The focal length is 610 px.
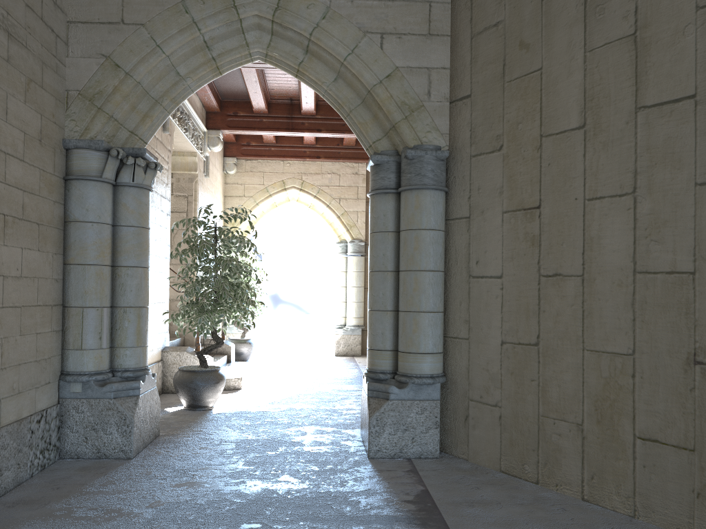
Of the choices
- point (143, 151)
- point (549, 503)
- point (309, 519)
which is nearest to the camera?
point (309, 519)

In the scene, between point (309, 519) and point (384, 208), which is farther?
point (384, 208)

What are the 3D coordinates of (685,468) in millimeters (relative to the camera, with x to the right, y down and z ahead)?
(1285, 680, 2359)

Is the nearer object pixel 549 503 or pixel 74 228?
pixel 549 503

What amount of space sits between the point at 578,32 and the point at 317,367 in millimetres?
5562

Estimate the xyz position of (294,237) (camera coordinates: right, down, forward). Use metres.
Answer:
(-1.07, -1.01, 11.06)

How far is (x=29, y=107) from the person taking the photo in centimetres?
292

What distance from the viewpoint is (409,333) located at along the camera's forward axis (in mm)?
3444

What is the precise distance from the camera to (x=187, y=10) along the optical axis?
3.38 meters

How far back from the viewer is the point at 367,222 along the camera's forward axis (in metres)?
9.52

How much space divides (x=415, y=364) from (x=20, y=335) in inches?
78.8

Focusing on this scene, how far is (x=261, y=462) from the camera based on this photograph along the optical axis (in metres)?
3.30

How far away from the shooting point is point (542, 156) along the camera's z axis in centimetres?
298

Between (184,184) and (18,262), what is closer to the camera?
(18,262)

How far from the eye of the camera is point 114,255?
11.4 ft

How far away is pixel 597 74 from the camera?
2.72 m

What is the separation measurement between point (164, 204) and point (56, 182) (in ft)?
7.62

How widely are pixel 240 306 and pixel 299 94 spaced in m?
3.60

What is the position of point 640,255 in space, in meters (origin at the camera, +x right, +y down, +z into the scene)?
(1.19, -0.15, 2.53)

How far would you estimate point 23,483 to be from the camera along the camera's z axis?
2.88m

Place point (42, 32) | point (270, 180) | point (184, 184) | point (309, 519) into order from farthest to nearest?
point (270, 180)
point (184, 184)
point (42, 32)
point (309, 519)

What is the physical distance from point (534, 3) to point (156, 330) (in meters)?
3.90

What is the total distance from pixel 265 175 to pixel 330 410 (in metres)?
5.23
